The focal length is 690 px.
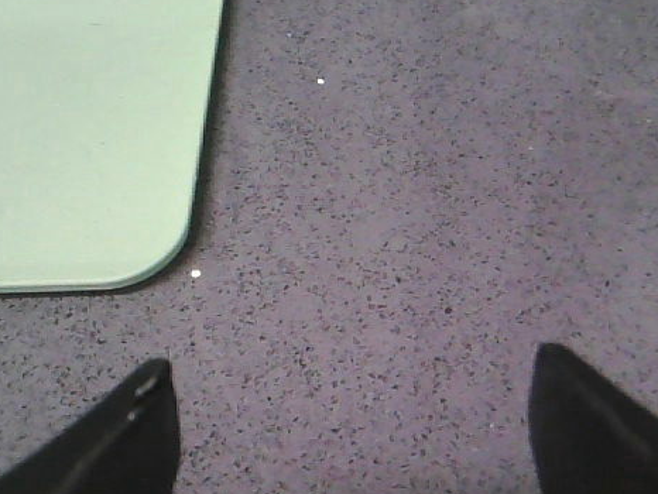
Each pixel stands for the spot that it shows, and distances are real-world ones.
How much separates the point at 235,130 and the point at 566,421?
30.9 centimetres

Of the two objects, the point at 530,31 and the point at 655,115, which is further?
the point at 530,31

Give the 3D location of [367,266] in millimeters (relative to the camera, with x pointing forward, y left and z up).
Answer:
(325, -18, -9)

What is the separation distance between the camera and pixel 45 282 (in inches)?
12.43

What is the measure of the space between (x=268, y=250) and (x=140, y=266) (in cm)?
5.9

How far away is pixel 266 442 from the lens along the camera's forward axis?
0.918 ft

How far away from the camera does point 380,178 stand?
14.01 inches

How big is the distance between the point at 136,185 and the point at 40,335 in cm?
8.8

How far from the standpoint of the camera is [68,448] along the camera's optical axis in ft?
0.285

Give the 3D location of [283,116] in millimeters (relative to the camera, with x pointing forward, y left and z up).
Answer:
(386, 26, 73)

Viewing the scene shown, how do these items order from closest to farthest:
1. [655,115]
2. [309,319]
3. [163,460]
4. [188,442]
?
[163,460]
[188,442]
[309,319]
[655,115]

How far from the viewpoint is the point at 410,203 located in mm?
346

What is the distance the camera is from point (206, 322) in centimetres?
31.2

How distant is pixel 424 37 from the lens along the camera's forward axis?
42.1cm

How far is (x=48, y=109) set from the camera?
39.5 cm

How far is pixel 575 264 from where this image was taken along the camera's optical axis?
0.319 m

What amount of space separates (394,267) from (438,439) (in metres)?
0.082

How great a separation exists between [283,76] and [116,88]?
96 mm

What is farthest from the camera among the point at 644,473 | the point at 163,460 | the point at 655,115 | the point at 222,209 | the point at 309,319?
the point at 655,115

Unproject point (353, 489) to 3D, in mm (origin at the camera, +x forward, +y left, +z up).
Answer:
(268, -9, -91)

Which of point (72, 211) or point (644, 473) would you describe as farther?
point (72, 211)

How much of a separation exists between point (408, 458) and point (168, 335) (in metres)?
0.116
